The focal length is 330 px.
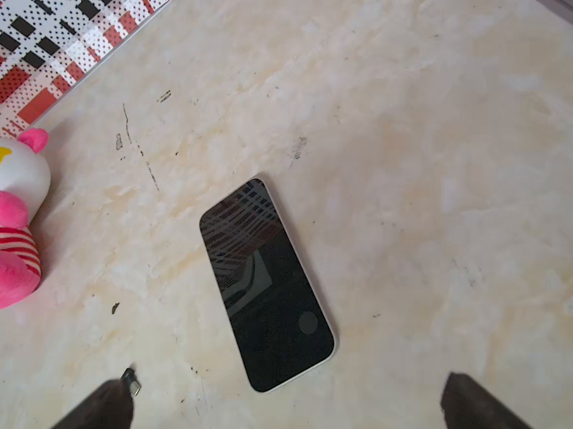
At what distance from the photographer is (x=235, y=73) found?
0.355m

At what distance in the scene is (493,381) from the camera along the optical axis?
187 millimetres

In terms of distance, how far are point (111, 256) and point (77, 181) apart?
12.9 cm

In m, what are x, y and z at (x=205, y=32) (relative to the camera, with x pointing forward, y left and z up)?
(0.399, 0.098, 0.205)

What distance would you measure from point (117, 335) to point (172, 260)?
8.4 cm

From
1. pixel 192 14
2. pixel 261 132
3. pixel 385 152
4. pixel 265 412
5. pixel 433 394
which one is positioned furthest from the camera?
pixel 192 14

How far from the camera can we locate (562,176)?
0.207m

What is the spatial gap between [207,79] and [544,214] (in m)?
0.331

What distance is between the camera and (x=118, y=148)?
39.4 cm

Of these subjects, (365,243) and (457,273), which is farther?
(365,243)

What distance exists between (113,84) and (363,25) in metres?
0.333

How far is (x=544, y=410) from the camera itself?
17.5 centimetres

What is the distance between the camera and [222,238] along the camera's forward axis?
0.284 meters

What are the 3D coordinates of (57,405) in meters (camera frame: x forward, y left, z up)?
(0.306, 0.218, -0.170)

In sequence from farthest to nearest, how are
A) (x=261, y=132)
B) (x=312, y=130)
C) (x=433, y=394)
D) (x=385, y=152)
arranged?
(x=261, y=132)
(x=312, y=130)
(x=385, y=152)
(x=433, y=394)

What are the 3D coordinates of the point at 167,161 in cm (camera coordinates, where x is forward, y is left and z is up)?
(35.4, 12.9, 5.3)

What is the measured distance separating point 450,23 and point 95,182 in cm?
39.9

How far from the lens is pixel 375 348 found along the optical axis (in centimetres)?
21.6

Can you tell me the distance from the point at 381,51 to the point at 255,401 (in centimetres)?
28.6

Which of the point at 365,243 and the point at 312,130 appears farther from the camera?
the point at 312,130

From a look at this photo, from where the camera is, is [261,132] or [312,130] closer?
[312,130]

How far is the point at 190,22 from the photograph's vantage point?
418mm

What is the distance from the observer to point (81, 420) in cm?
7.5
